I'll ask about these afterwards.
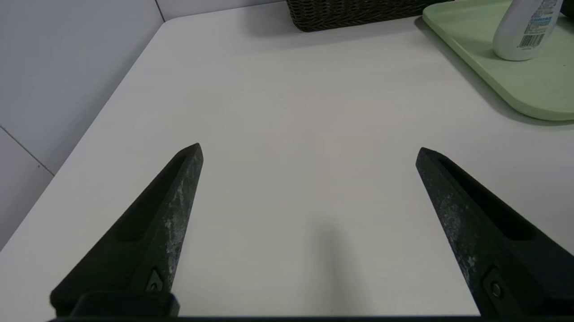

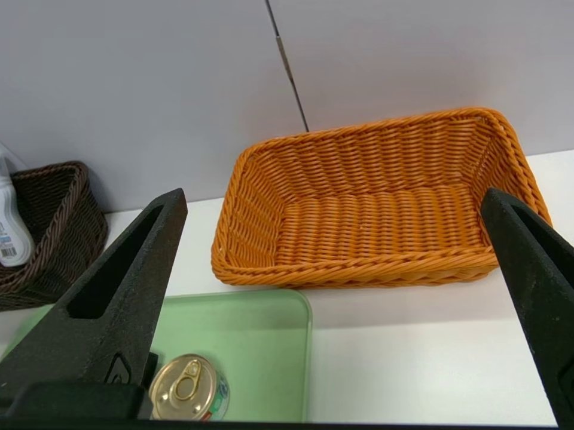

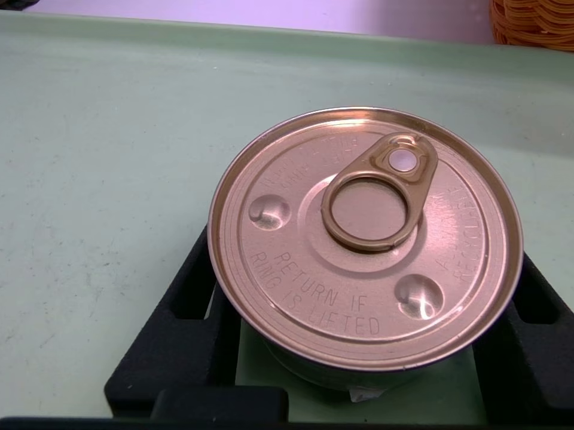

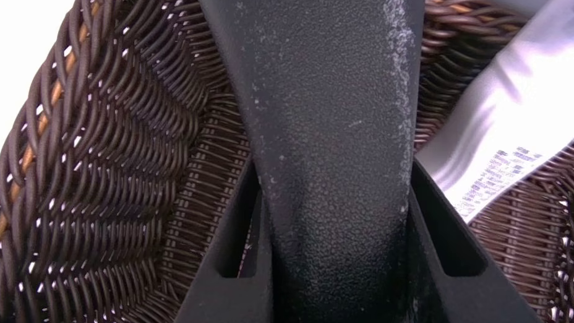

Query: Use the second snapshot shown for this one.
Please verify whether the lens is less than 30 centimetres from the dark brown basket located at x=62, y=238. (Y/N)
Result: N
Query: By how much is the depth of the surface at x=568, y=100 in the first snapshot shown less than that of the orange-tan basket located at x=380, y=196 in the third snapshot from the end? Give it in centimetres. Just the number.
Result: 22.0
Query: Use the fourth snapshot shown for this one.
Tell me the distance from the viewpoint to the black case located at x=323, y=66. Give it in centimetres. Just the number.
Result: 7.2
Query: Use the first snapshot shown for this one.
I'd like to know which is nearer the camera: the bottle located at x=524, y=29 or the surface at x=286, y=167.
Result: surface at x=286, y=167
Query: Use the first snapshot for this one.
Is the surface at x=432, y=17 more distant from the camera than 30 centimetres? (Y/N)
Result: Y
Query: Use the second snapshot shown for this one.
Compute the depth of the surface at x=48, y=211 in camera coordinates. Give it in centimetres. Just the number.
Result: 59.1
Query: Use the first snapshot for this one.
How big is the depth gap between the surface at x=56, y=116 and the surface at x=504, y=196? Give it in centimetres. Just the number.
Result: 10.8
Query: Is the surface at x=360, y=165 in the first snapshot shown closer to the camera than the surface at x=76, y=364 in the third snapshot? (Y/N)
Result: N
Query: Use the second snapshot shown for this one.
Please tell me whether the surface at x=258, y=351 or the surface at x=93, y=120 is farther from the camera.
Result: surface at x=93, y=120
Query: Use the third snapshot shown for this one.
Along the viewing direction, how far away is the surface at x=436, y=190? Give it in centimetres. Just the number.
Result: 8.9
